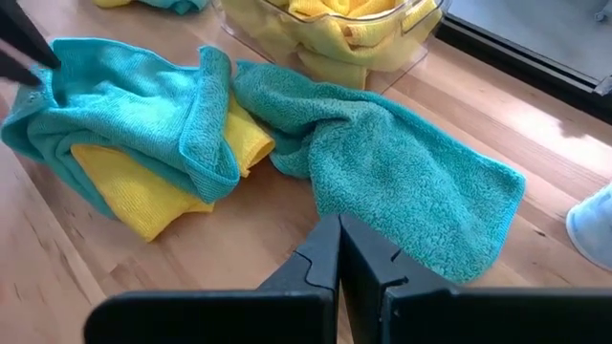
(1) Which of the spot at (264, 173) and the spot at (250, 54) is at the front, depth-wise?
Solution: the spot at (264, 173)
(2) Tell me how far into the scene the spot at (453, 174) sits, measured from the camera.
Solution: 26 cm
(3) Find the real distance, not the image one, between the spot at (296, 168) and the spot at (563, 244).
Solution: 21 cm
(4) How far from the camera would you say the spot at (556, 67) is?
Solution: 31 cm
(5) Please report the distance between the lens and the spot at (296, 168).
Solution: 25 cm
(6) I want to know how far the spot at (203, 127) is from the camera.
Solution: 24 cm
